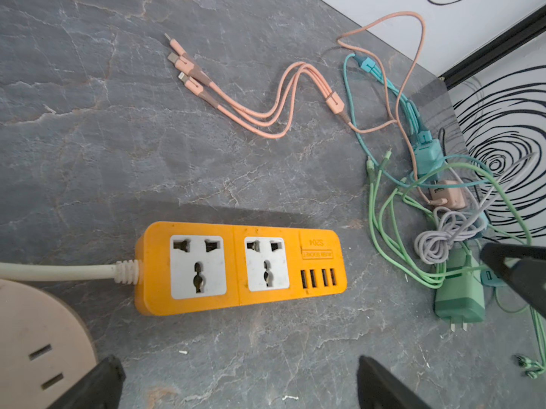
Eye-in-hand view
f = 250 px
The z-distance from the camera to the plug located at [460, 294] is 11.7 in.
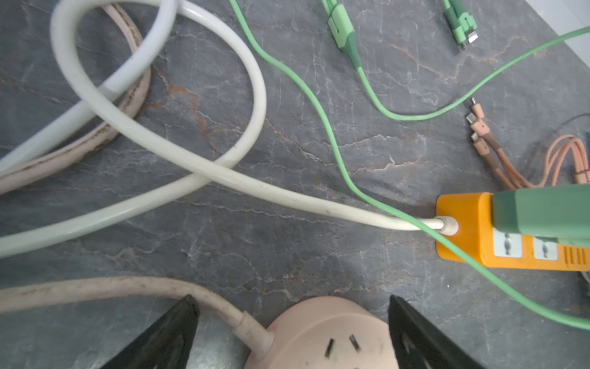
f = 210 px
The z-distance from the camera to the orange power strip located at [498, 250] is 5.8 in.
